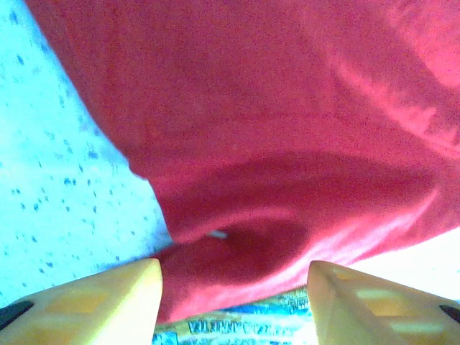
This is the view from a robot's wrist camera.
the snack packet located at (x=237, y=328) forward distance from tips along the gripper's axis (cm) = 3.1
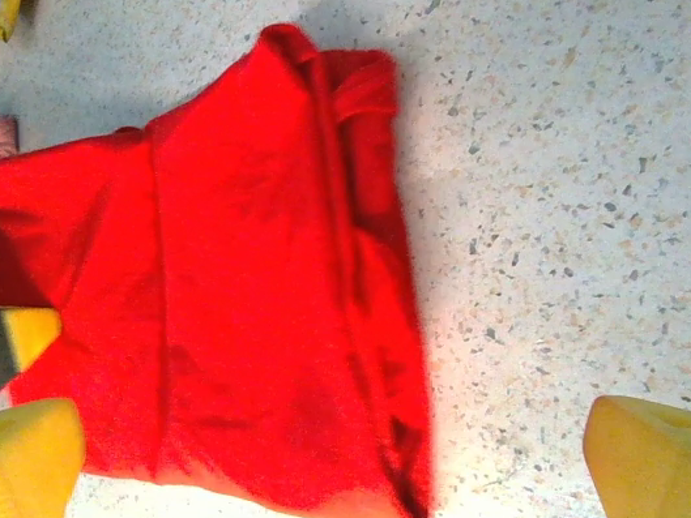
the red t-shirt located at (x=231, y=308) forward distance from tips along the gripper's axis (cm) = 12.8
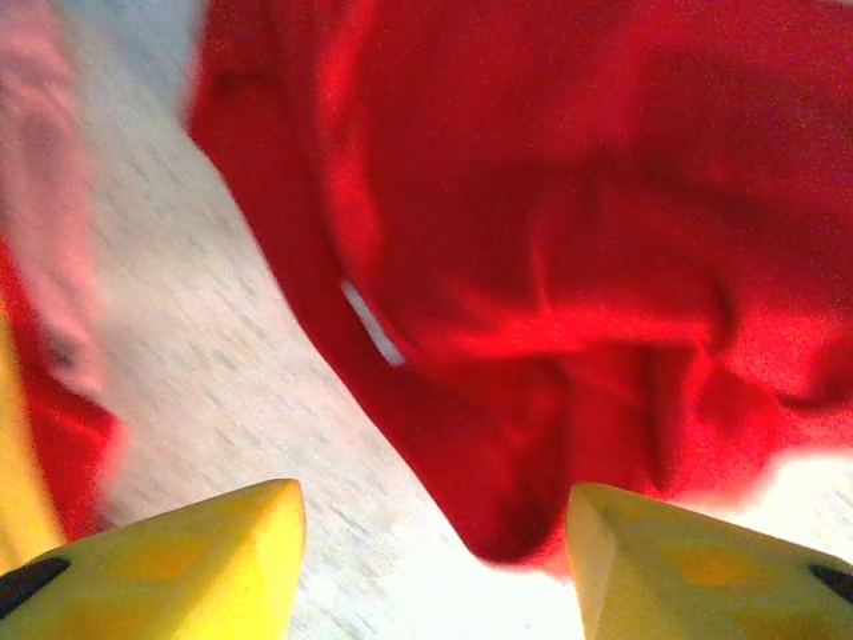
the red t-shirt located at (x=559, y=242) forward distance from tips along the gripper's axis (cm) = 6.2
